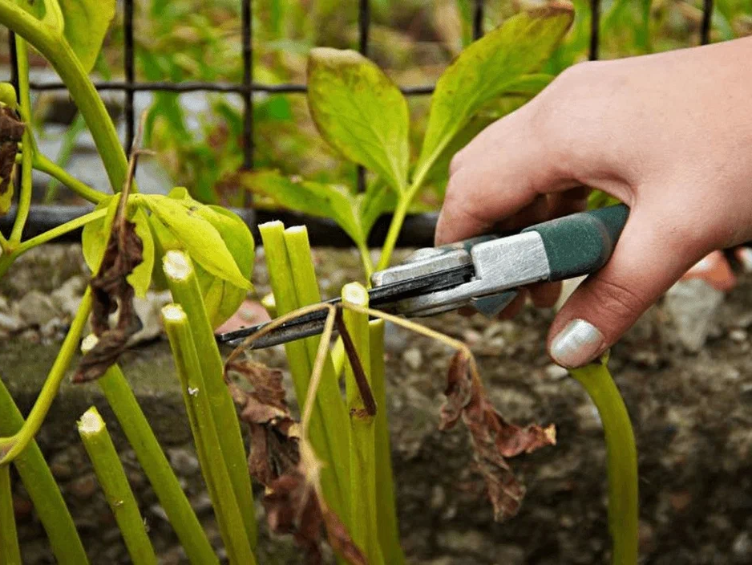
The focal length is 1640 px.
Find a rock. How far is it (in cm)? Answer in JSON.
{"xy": [693, 310], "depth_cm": 81.7}
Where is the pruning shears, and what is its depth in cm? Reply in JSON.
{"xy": [473, 270], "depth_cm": 58.1}
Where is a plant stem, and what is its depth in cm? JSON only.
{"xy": [305, 366], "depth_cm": 58.4}
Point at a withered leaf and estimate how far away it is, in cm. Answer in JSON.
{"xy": [113, 300], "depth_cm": 49.0}
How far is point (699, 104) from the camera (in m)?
0.595
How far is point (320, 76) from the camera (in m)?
0.662
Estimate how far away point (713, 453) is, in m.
0.748
